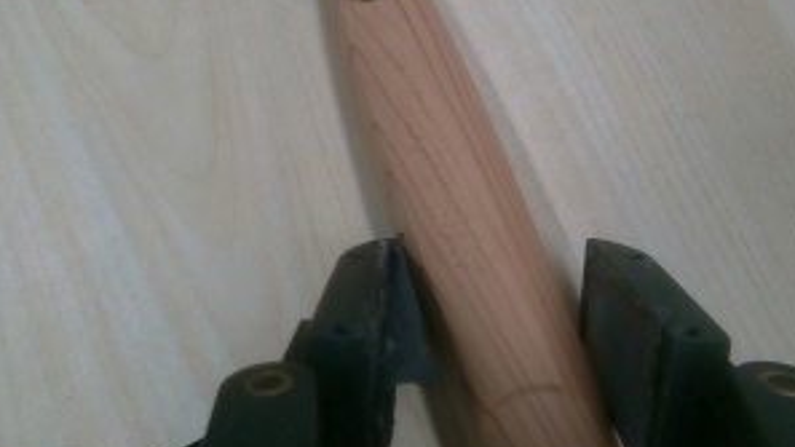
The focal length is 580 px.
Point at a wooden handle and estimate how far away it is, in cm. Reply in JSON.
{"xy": [459, 210], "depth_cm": 8.9}
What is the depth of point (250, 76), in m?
0.124
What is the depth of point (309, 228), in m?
0.117
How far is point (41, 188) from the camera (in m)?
0.119
